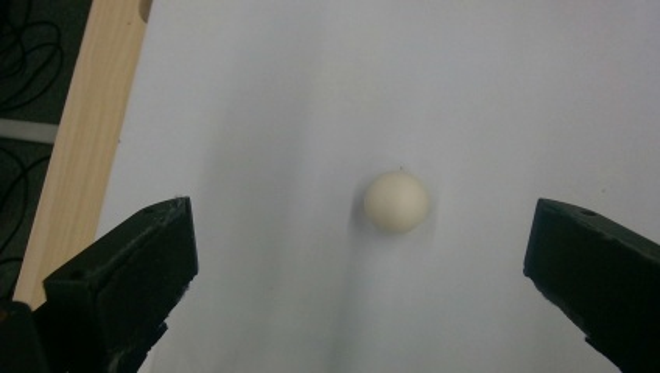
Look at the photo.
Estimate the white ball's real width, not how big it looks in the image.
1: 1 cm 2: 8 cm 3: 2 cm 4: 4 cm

4

